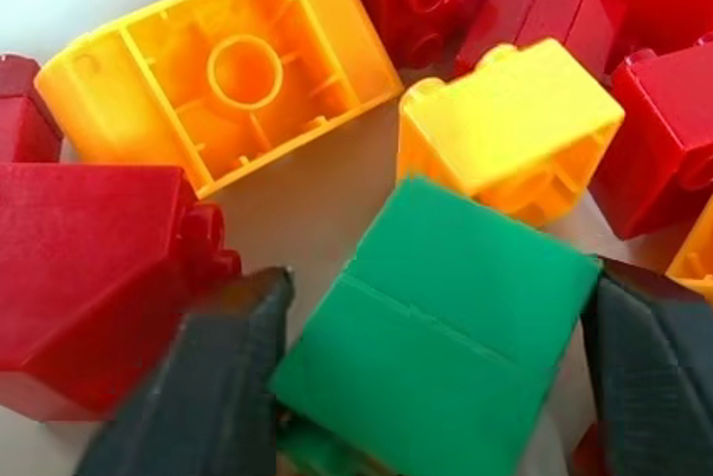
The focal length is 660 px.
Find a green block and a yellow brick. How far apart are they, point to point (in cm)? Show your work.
Green block: pixel (427, 357), depth ≈ 8.7 cm
Yellow brick: pixel (516, 136), depth ≈ 10.8 cm
Gap across the image ≈ 3.5 cm
Depth gap = 10.8 - 8.7 = 2.1 cm
Distance = √(gap across the image² + depth gap²) = √(3.5² + 2.1²) = 4.1 cm
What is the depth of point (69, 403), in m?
0.093
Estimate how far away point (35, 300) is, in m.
0.085
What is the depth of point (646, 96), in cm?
11.5
